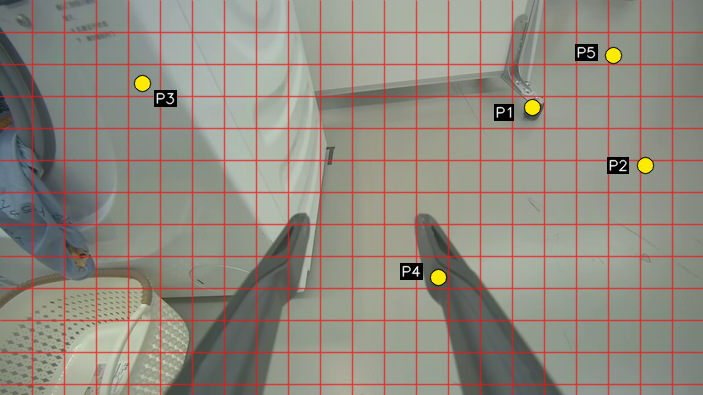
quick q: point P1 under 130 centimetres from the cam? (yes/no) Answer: yes
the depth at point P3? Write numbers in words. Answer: nineteen centimetres
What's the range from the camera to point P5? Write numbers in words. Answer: ninety-eight centimetres
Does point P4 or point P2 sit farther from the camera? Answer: point P2
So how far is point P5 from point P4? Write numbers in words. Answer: one hundred fifty-one centimetres
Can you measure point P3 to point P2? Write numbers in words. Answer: ninety-three centimetres
